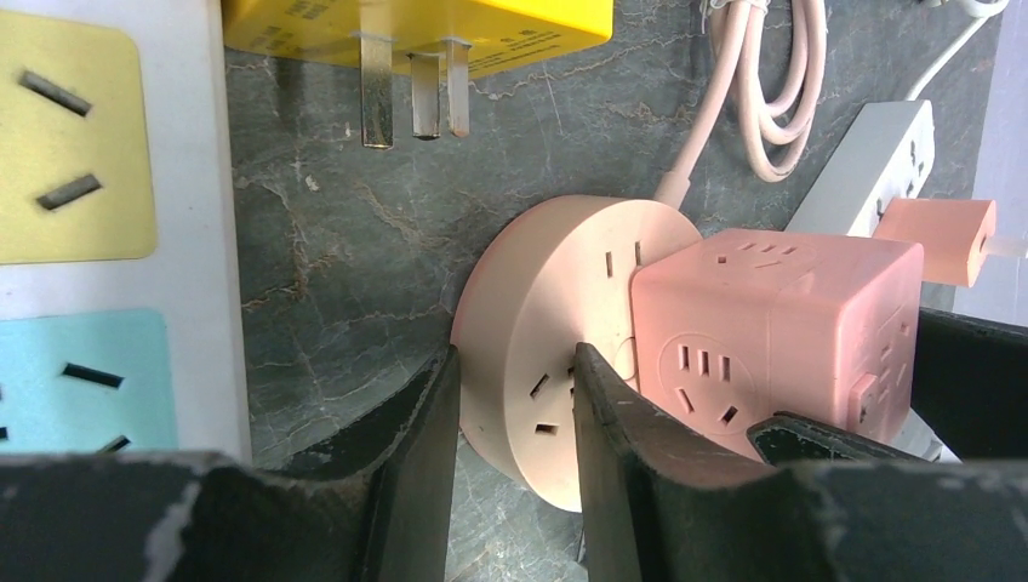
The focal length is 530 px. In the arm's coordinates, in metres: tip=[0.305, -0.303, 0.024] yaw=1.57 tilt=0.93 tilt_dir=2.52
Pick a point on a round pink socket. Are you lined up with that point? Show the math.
Round pink socket: pixel (546, 303)
Where the gripper would land if lowered straight down: (515, 358)
Error right in the picture ≈ 0.003 m
Error up in the picture ≈ 0.017 m
Picture right, in the arm's axes = (cos(yaw), sin(yaw)) = (cos(1.57), sin(1.57)) = (0.001, 1.000)
Picture up, in the arm's axes = (-sin(yaw), cos(yaw)) = (-1.000, 0.001)
Move = error right · picture right + error up · picture up = 0.003 · (0.001, 1.000) + 0.017 · (-1.000, 0.001) = (-0.017, 0.003) m
New position = tip + move = (0.305, -0.303) + (-0.017, 0.003) = (0.288, -0.300) m
Length of the move = √((-0.017)² + 0.003²) = 0.017 m
Lined up (within 0.02 m)? 0.017 < 0.02, so yes
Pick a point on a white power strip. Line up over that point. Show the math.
White power strip: pixel (200, 182)
Where the gripper would land if lowered straight down: (515, 358)
Error right in the picture ≈ -0.075 m
Error up in the picture ≈ 0.048 m
Picture right, in the arm's axes = (cos(yaw), sin(yaw)) = (cos(1.57), sin(1.57)) = (0.001, 1.000)
Picture up, in the arm's axes = (-sin(yaw), cos(yaw)) = (-1.000, 0.001)
Move = error right · picture right + error up · picture up = -0.075 · (0.001, 1.000) + 0.048 · (-1.000, 0.001) = (-0.048, -0.075) m
New position = tip + move = (0.305, -0.303) + (-0.048, -0.075) = (0.257, -0.378) m
Length of the move = √((-0.048)² + (-0.075)²) = 0.089 m
Lined up before moving (within 0.02 m)? 0.089 ≥ 0.02, so no
